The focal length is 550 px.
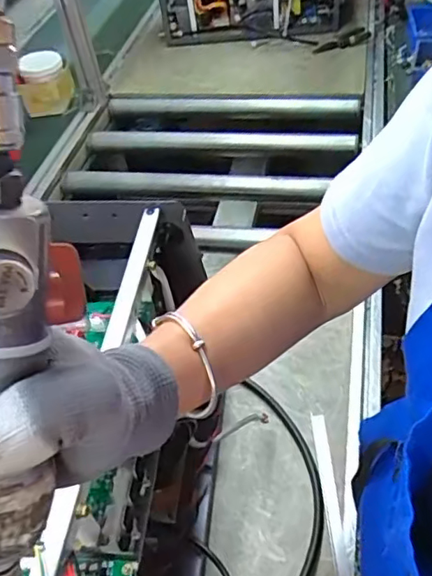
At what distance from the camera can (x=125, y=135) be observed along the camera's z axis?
124.0 centimetres

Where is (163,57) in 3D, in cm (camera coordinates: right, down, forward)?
(-13.5, -60.0, 145.3)

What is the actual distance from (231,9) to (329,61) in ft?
1.046

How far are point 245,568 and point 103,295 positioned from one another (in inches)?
12.85

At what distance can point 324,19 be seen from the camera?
4.700ft

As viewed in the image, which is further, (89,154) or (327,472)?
(89,154)

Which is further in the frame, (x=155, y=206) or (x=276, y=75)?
(x=276, y=75)

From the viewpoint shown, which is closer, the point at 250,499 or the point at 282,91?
the point at 250,499

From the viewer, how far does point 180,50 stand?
4.834 ft

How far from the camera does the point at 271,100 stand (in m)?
1.256

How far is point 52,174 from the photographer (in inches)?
46.58

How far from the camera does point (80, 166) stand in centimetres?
123.8

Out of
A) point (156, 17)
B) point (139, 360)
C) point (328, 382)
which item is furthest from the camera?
point (156, 17)

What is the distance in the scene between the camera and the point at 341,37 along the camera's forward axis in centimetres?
136.4

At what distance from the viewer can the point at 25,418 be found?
0.174 m

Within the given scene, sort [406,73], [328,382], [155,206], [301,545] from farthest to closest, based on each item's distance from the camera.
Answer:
[406,73] > [328,382] > [301,545] > [155,206]

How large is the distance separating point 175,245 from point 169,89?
2.896 feet

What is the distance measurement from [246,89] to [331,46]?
247 millimetres

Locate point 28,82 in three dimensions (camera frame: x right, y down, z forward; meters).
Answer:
(-0.408, -0.448, 1.235)

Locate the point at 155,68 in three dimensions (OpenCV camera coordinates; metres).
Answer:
(-0.153, -0.557, 1.419)

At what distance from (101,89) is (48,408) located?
1301mm

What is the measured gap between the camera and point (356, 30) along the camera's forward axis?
1.378 m

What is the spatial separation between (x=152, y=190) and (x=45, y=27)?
0.850m
